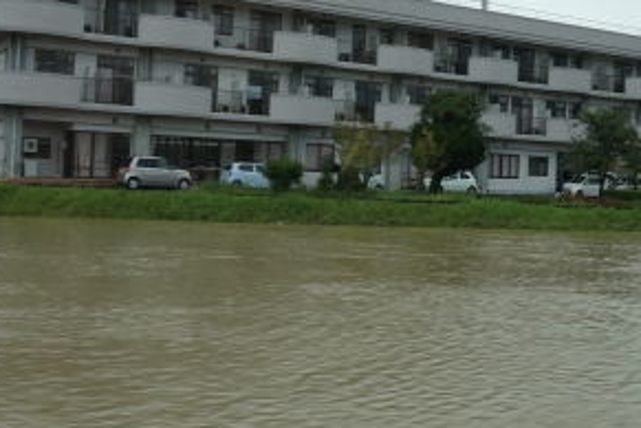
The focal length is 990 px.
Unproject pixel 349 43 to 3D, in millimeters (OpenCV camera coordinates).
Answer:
(1271, -7578, 43327)

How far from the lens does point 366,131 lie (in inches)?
1259

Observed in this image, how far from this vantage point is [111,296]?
36.3 feet

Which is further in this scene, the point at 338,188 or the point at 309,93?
the point at 309,93

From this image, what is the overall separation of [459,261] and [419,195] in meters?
15.4

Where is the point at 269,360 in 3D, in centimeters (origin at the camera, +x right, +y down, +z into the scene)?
(-38, 112, 773)

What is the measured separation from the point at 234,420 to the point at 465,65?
4168 centimetres

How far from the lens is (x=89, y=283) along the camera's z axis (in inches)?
479

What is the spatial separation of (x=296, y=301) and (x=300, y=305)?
1.11 feet

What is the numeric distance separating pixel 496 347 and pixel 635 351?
1.22 m

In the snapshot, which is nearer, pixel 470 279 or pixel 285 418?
pixel 285 418

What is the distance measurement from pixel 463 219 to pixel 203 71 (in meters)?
17.0

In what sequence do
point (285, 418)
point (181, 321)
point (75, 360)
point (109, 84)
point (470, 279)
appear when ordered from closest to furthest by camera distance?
1. point (285, 418)
2. point (75, 360)
3. point (181, 321)
4. point (470, 279)
5. point (109, 84)

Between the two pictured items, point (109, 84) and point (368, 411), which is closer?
point (368, 411)

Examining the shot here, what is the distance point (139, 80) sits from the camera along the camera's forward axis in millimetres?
37594

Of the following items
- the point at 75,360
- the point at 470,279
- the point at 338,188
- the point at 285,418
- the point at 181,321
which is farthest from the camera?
the point at 338,188

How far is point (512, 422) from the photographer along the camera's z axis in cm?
606

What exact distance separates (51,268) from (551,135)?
38.0m

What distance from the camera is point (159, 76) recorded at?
38630mm

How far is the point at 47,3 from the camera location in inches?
1375

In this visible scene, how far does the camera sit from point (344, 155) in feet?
103

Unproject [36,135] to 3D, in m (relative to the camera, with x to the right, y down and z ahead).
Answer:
(-10.54, -2.94, 37.32)

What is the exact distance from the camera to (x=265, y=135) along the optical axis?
136 ft
